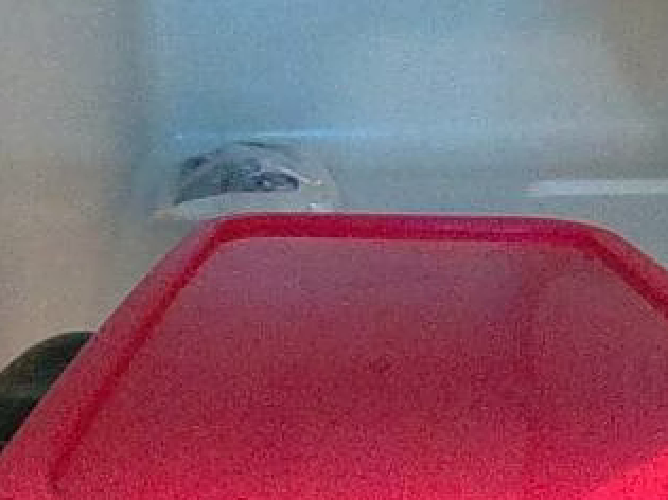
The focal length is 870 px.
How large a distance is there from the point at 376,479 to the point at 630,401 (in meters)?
0.02

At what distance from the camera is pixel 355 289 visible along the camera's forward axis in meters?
0.09

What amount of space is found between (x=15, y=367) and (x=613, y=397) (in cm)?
5.3

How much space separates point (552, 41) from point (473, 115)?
1.61 inches

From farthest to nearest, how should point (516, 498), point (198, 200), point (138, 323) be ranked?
point (198, 200) → point (138, 323) → point (516, 498)

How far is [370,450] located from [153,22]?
0.28 m

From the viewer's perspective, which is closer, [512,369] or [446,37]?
[512,369]

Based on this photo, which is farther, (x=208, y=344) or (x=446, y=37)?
(x=446, y=37)

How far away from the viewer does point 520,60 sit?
0.34 m

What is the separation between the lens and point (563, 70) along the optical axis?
13.64 inches

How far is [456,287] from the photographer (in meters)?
0.09

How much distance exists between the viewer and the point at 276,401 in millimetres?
68

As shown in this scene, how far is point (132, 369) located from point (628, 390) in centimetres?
4.1

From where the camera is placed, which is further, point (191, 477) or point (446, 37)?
point (446, 37)

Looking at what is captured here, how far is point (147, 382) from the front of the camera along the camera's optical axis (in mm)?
70

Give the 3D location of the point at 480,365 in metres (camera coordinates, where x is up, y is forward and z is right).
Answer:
(-0.010, 0.074, 0.013)

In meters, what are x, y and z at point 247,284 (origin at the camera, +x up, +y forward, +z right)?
(-0.004, 0.090, -0.009)

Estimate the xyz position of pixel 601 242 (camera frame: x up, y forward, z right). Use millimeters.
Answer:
(1, 101, 31)

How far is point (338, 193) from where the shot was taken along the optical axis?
12.95 inches

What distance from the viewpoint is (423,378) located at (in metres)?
0.07

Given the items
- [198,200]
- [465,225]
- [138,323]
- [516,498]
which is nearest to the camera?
[516,498]

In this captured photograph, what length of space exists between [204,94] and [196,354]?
0.872 feet

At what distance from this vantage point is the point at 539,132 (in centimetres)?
35.6
